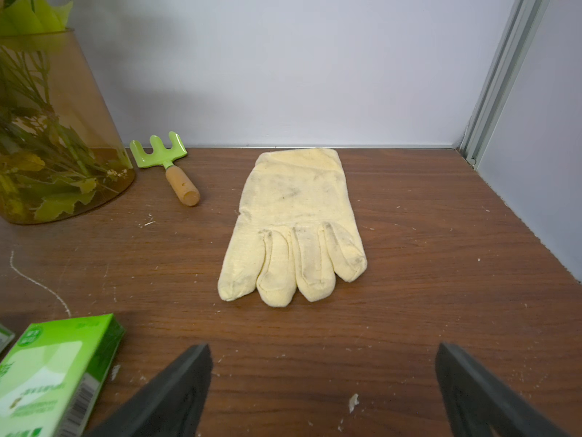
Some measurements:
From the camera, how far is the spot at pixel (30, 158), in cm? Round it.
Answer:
~29 cm
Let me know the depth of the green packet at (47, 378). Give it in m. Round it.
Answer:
~0.16 m
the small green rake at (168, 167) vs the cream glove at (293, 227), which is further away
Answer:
the small green rake
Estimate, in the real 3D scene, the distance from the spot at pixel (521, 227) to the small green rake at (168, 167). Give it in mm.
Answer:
~489 mm
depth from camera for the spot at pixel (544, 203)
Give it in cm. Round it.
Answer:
~30 cm
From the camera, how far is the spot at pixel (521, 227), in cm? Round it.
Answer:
~27 cm
